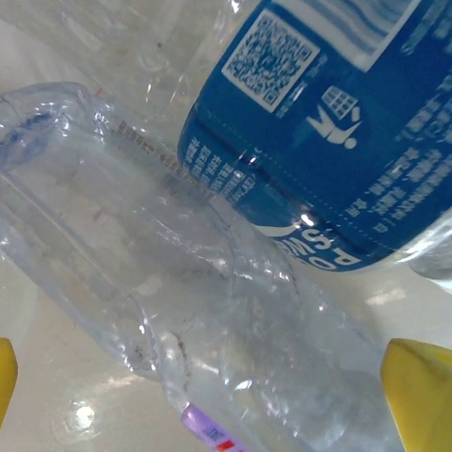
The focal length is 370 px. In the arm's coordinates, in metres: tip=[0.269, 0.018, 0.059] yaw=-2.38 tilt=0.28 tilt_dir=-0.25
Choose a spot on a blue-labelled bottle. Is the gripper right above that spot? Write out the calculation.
Blue-labelled bottle: at (347, 141)
Going straight down, the gripper lands at: (215, 290)
Gap right in the picture: about 0.026 m
Gap up in the picture: about 0.054 m
Picture right, in the arm's axes = (cos(yaw), sin(yaw)) = (cos(-2.38), sin(-2.38)) = (-0.724, -0.690)
Picture up, in the arm's axes = (-sin(yaw), cos(yaw)) = (0.690, -0.724)
Move = gap right * picture right + gap up * picture up = 0.026 * (-0.724, -0.690) + 0.054 * (0.690, -0.724) = (0.018, -0.057) m
Target = tip + move = (0.269, 0.018) + (0.018, -0.057) = (0.287, -0.039) m
Distance to move = sqrt(0.018^2 + (-0.057)^2) = 0.060 m
Lined up (within 0.02 m)? 0.060 >= 0.02, so no
